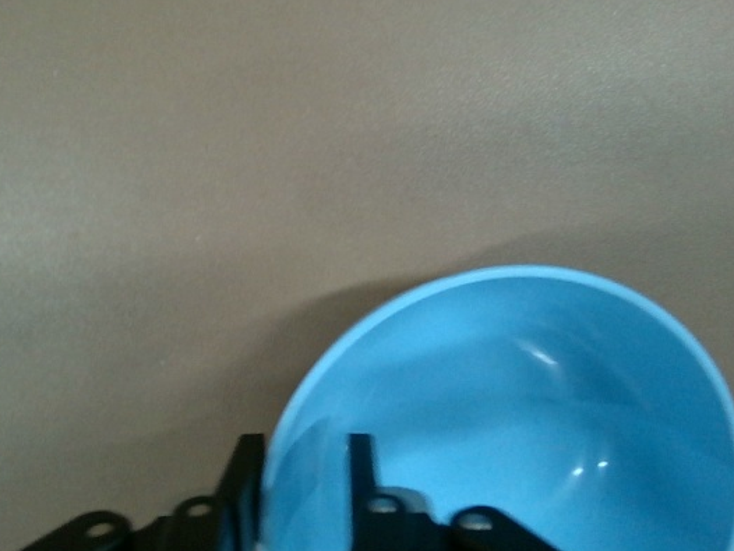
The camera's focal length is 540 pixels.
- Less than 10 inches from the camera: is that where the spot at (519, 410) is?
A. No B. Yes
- B
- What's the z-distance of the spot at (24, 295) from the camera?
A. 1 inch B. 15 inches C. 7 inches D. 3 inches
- C
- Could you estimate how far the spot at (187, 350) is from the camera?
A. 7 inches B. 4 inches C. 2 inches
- A
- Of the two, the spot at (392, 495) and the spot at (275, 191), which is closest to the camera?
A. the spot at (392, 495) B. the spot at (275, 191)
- A
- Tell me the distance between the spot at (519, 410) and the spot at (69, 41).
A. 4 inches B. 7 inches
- B
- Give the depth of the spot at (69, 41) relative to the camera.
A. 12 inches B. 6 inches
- B
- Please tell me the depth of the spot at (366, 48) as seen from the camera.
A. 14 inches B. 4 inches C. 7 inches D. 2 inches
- C
